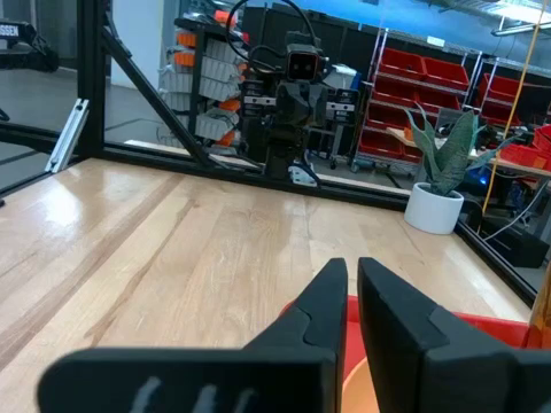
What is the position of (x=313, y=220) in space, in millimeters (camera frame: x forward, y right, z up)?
(627, 67, -24)

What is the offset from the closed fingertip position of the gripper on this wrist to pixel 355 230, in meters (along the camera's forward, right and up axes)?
(0.512, 0.114, -0.021)

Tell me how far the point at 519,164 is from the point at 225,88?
2124 millimetres

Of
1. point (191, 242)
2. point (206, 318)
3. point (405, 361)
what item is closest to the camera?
point (405, 361)

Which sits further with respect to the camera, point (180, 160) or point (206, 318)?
point (180, 160)

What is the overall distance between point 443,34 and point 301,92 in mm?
4792

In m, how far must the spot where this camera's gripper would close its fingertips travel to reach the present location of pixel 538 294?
0.30

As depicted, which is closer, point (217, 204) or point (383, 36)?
point (217, 204)

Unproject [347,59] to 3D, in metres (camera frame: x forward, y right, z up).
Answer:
(3.836, 0.760, 1.553)

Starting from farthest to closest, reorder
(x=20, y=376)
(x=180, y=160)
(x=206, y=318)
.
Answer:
(x=180, y=160), (x=206, y=318), (x=20, y=376)

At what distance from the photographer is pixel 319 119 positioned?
544 mm

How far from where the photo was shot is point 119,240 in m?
0.46

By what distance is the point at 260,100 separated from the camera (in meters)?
0.57

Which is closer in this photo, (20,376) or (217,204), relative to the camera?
(20,376)

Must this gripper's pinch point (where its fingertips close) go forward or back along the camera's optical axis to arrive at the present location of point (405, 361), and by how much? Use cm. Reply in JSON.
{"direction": "back", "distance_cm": 4.4}

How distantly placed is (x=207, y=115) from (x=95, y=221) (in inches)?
92.56

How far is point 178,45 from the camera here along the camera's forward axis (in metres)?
2.62

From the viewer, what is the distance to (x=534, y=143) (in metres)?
2.47

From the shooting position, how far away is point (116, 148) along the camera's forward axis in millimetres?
758

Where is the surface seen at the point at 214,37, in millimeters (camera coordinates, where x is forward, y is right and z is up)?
(2502, -400, 1122)

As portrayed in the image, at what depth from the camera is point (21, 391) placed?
260 mm

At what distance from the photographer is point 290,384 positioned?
0.114 ft

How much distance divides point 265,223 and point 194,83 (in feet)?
7.15

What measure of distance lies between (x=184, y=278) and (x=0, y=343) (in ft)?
0.52

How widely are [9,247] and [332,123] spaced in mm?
443

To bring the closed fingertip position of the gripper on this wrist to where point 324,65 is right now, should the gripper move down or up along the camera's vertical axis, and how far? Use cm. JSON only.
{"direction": "up", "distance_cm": 23.6}

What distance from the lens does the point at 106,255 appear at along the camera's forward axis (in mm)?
431
